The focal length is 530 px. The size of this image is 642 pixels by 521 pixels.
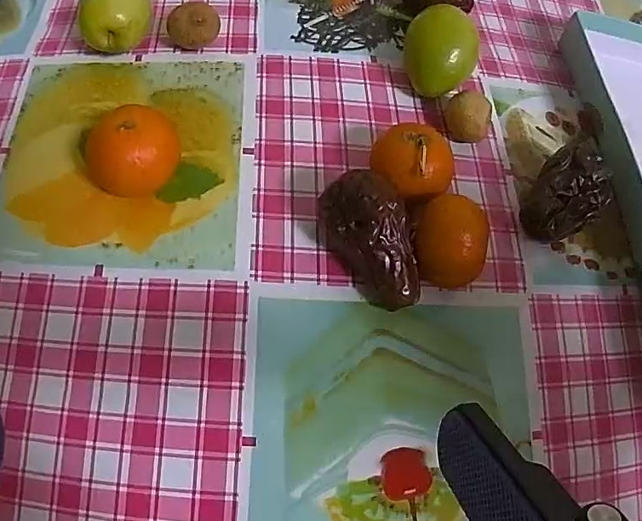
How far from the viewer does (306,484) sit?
0.563 ft

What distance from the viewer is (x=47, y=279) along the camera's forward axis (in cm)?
18.8

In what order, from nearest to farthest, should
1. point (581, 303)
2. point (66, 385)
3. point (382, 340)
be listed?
point (66, 385) → point (382, 340) → point (581, 303)

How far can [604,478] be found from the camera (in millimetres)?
188

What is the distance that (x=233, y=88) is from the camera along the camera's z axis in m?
0.24

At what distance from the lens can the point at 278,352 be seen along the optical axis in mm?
190

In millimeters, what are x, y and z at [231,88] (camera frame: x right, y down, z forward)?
(-41, -82, 237)

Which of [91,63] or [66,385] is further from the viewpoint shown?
[91,63]

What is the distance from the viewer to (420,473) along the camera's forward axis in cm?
17.9

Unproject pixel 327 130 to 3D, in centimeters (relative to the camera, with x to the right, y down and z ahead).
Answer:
(0.4, -5.9, 23.4)

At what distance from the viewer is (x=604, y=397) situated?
8.03 inches

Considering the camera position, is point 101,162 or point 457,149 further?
point 457,149

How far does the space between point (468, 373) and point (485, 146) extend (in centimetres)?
11.1

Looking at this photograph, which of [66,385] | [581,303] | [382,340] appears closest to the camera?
[66,385]

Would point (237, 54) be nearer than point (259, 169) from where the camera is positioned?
No

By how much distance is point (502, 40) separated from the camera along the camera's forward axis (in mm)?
281

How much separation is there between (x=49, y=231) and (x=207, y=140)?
8.0 cm

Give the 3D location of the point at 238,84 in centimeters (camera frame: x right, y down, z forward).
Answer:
(-3.7, -8.4, 23.8)

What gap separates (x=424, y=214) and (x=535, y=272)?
0.227 feet

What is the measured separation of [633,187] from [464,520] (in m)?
0.17

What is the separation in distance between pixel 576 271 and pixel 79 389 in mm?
219

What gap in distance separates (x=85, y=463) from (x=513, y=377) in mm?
168

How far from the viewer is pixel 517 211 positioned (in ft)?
0.77
